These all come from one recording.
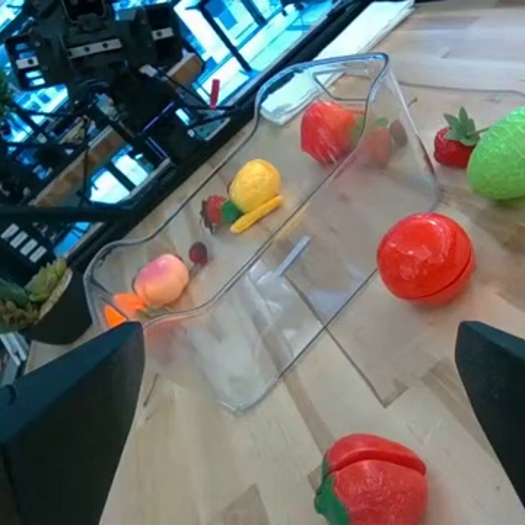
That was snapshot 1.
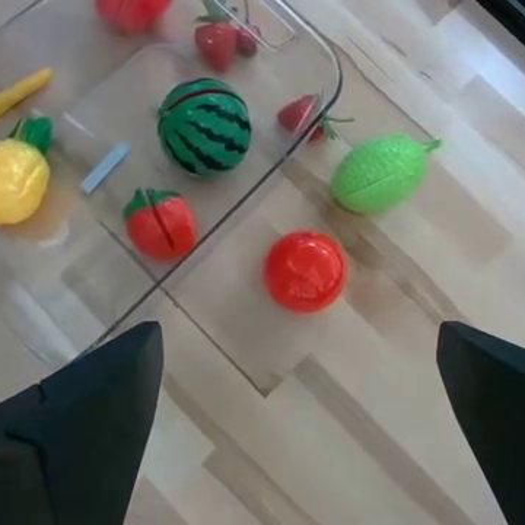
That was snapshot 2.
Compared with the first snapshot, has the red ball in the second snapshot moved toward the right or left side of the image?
left
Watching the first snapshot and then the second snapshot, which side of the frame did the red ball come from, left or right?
right
